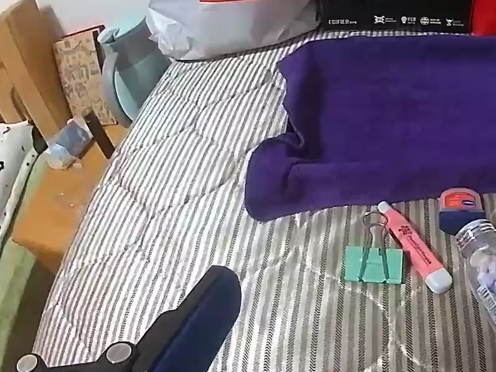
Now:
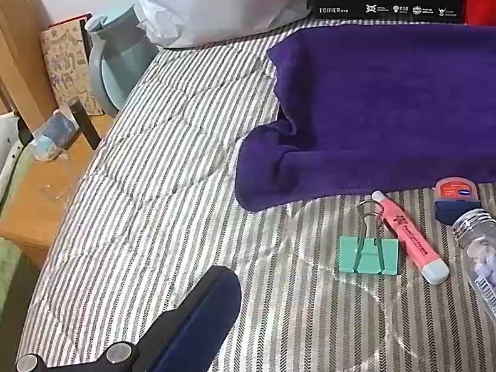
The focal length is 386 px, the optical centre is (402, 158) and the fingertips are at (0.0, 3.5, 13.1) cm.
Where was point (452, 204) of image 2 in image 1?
[456, 214]
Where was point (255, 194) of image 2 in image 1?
[264, 204]
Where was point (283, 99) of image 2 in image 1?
[291, 112]
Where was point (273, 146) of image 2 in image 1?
[281, 158]
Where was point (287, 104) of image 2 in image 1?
[295, 117]
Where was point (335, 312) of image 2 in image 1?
[340, 319]
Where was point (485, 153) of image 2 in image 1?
[490, 163]
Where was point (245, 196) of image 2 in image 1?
[254, 207]
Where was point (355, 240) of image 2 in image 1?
[360, 250]
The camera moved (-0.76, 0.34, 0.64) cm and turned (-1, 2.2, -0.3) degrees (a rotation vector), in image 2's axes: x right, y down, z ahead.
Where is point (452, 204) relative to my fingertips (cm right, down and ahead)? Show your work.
Match in image 1: (456, 214)
Lens distortion: small
Without the rotation = (456, 214) rotated by (1, -2.2, 0.3) degrees = (441, 207)
Disparity in x = 441 − 452 = -11 px
Pixels from centre = 441 − 402 = 39 px
Depth = (focal length × move right − pixels from centre × move ahead) ÷ disparity = (386 × (-0.76) − 39 × 0.64) ÷ (-11) = (-293.36 − 24.96) ÷ (-11) = -318.32 ÷ (-11) = 28.9 cm
Right of the camera = (x − centre x) × depth ÷ focal length = (452 − 402) × 28.9 ÷ 386 = 3.7 cm
Down from the camera = (y − centre y) × depth ÷ focal length = (204 − 158) × 28.9 ÷ 386 = 3.4 cm
Offset = (right, down, depth) − fingertips = (3.7, 3.4, 28.9) − (0.0, 3.5, 13.1) = (3.7, -0.1, 15.8) cm
Between the fingers? no
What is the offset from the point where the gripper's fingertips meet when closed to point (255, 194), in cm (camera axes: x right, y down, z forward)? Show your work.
Match in image 1: (264, 204)
Lens distortion: small
Without the rotation = (264, 204) rotated by (1, -2.2, 0.3) degrees = (247, 197)
Disparity in x = 247 − 255 = -8 px, too small to triangulate
Depth by eye ≈ 28.4 cm
Right of the camera ≈ -11.4 cm
Down from the camera ≈ 2.8 cm
Offset = (right, down, depth) − fingertips = (-11.4, 2.8, 28.4) − (0.0, 3.5, 13.1) = (-11.4, -0.7, 15.3) cm
Between the fingers? no
